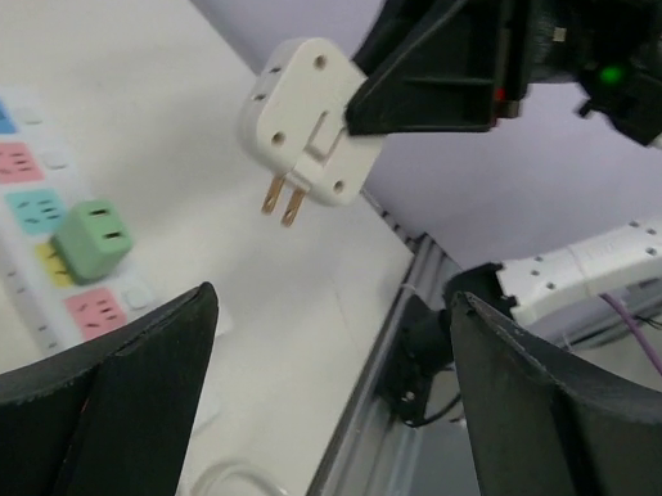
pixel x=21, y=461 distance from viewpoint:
6.5 cm
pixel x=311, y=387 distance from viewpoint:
48.7 cm
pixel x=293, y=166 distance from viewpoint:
21.0 cm
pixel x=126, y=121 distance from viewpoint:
50.7 cm
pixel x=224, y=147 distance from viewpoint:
60.0 cm
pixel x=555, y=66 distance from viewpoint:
28.4 cm
